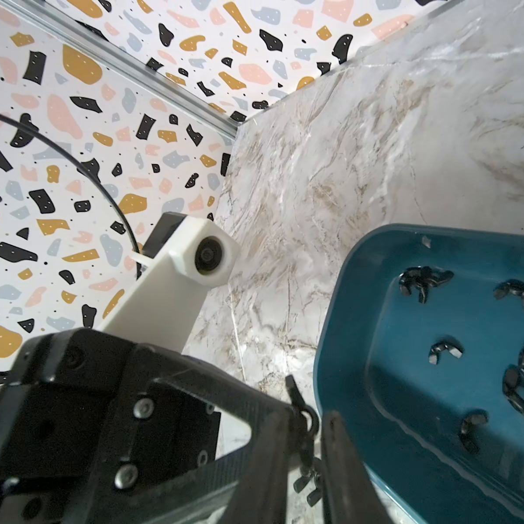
The TCP must translate sideways to align with the storage box at (328, 345), by 1.9 cm right.
Straight-line range from the fingertips to the wing nut at (307, 453): 0.8 cm.
The approach depth from the fingertips to the storage box at (328, 345) is about 13.8 cm.
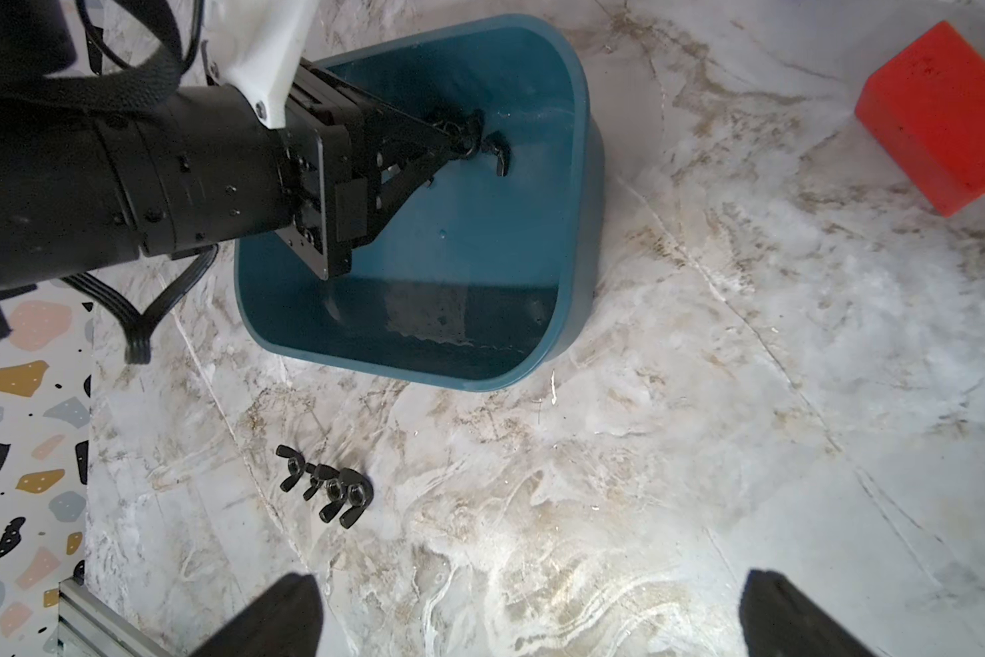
The TCP must translate sideways to align with the red block at (954, 116), by 14.9 cm right.
The approach depth from the fingertips to the red block at (954, 116) is about 11.5 cm.
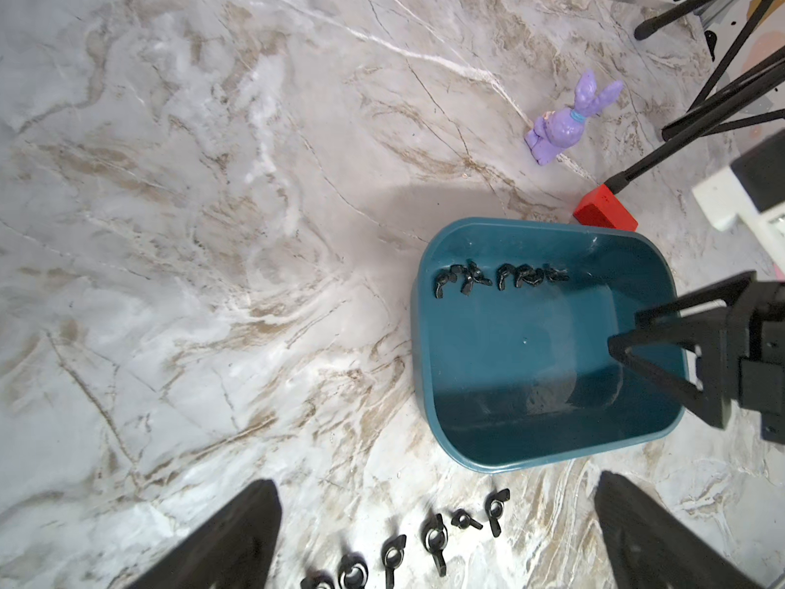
The TCP must translate sideways to align with the purple rabbit toy at (564, 128), by 11.5 cm right.
The approach depth from the fingertips to the purple rabbit toy at (564, 128) is about 27.4 cm.
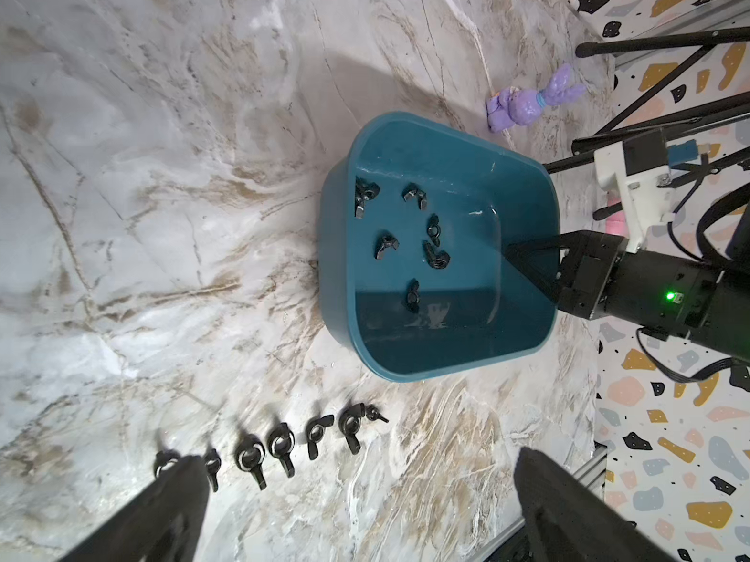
The TCP must translate sideways to align with the purple bunny toy at (529, 101), by 17.3 cm right.
The approach depth from the fingertips to the purple bunny toy at (529, 101) is about 31.4 cm.
